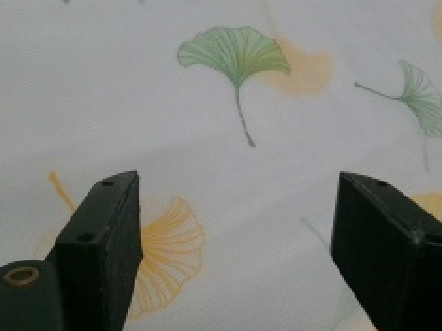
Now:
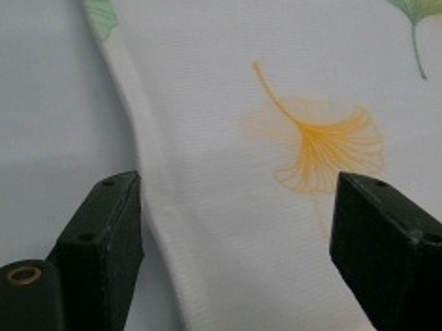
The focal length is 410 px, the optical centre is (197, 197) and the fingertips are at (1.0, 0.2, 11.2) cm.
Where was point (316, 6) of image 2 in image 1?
[126, 87]
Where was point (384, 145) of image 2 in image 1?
[205, 237]
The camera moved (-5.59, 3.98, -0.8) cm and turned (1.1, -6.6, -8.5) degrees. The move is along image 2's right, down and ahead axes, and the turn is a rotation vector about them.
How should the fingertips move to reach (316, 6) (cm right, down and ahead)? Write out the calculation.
In image 1: (126, 87)
Lens distortion: small
Corrected for the turn = (126, 87) rotated by (-1.1, 6.6, 8.5) degrees = (190, 91)
Parallax in x = 190 - 316 = -126 px
Pixels from centre = 190 - 197 = -7 px
Depth = (focal length * move right - pixels from centre * move ahead) / parallax = (410 * (-5.59) - (-7) * (-0.8)) / (-126) = (-2291.9 - 5.6) / (-126) = -2297.5 / (-126) = 18.2 cm
Right of the camera = (x - centre x) * depth / focal length = (316 - 197) * 18.2 / 410 = 5.3 cm
Down from the camera = (y - centre y) * depth / focal length = (6 - 197) * 18.2 / 410 = -8.5 cm
From the fingertips = (right, down, depth) - fingertips = (5.3, -8.5, 18.2) - (1.0, 0.2, 11.2) = (4.3, -8.7, 7.0) cm
Would closing now pinch that exact spot? no
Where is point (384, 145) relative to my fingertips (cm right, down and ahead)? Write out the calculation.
In image 1: (205, 237)
Lens distortion: small
Corrected for the turn = (205, 237) rotated by (-1.1, 6.6, 8.5) degrees = (246, 250)
Parallax in x = 246 - 384 = -138 px
Pixels from centre = 246 - 197 = 49 px
Depth = (focal length * move right - pixels from centre * move ahead) / parallax = (410 * (-5.59) - 49 * (-0.8)) / (-138) = (-2291.9 - (-39.2)) / (-138) = -2252.7 / (-138) = 16.3 cm
Right of the camera = (x - centre x) * depth / focal length = (384 - 197) * 16.3 / 410 = 7.4 cm
Down from the camera = (y - centre y) * depth / focal length = (145 - 197) * 16.3 / 410 = -2.1 cm
From the fingertips = (right, down, depth) - fingertips = (7.4, -2.1, 16.3) - (1.0, 0.2, 11.2) = (6.4, -2.3, 5.1) cm
Would closing now pinch that exact spot? no
